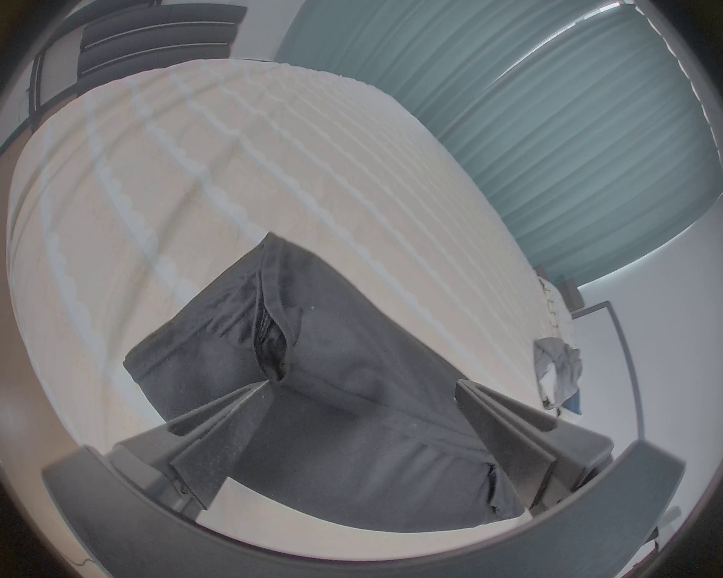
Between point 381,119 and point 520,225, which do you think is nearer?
point 381,119

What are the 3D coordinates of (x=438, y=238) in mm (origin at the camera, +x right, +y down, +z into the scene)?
(143, -95, 353)

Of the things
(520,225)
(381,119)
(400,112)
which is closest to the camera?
(381,119)

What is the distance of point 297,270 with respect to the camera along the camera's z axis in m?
0.152

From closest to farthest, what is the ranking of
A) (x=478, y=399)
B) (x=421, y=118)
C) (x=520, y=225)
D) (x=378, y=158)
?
(x=478, y=399)
(x=378, y=158)
(x=421, y=118)
(x=520, y=225)

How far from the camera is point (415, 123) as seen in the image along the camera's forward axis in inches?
31.71

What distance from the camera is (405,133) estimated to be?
1.905 feet

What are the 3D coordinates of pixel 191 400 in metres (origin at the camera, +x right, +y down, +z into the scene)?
(-0.100, 0.065, 0.085)

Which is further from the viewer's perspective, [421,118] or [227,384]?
[421,118]

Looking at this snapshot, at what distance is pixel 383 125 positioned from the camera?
481 millimetres

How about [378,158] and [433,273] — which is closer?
[433,273]

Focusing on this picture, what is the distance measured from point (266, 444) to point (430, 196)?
49.5 centimetres

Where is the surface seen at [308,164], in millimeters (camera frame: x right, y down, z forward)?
(-70, -164, 233)

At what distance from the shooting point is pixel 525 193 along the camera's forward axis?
1.066 m

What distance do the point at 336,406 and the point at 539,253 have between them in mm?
1893

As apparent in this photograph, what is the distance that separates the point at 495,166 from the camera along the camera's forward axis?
106.9 centimetres

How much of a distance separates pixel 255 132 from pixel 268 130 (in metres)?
0.022

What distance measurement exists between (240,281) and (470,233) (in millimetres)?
541

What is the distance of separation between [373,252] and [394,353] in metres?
0.119

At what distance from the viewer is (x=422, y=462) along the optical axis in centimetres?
16.0

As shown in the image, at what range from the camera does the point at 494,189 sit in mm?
1171

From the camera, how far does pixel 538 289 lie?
0.949 metres

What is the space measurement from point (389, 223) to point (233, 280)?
220 millimetres
